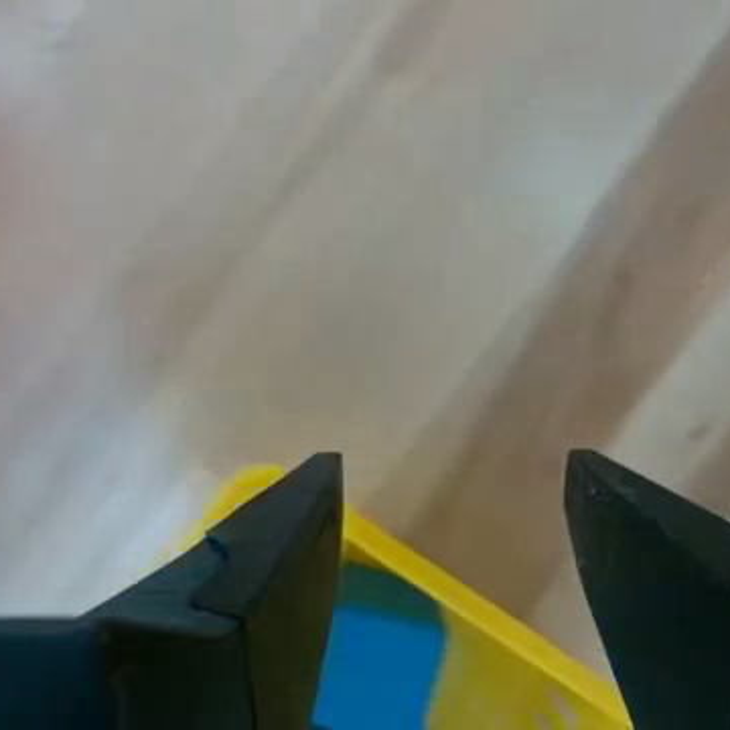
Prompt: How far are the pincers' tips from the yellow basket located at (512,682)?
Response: approx. 10.4 centimeters

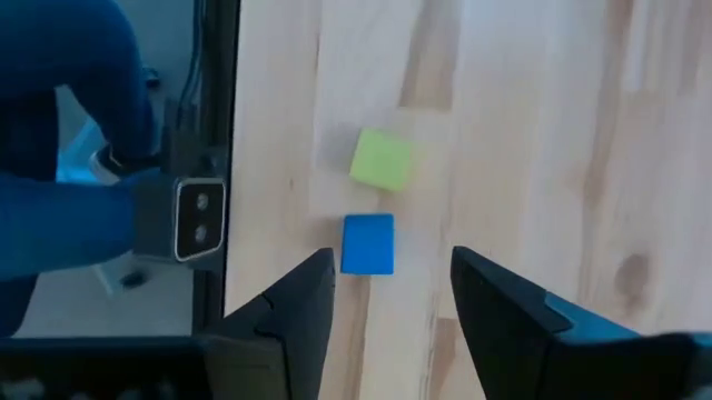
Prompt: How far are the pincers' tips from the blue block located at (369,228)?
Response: approx. 10.3 centimeters

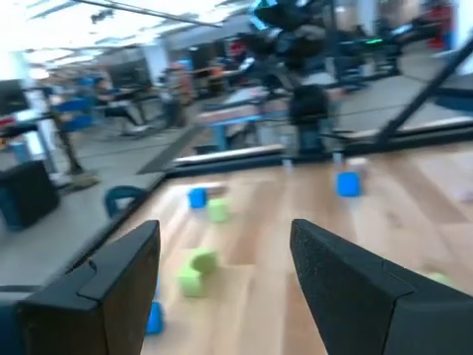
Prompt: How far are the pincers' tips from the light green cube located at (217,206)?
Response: approx. 44.2 centimeters

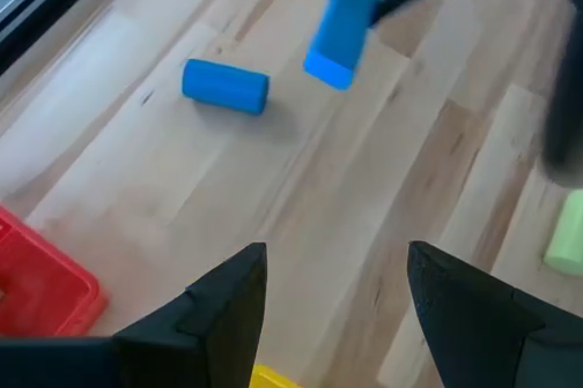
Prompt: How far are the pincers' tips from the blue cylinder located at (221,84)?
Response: approx. 21.3 centimeters

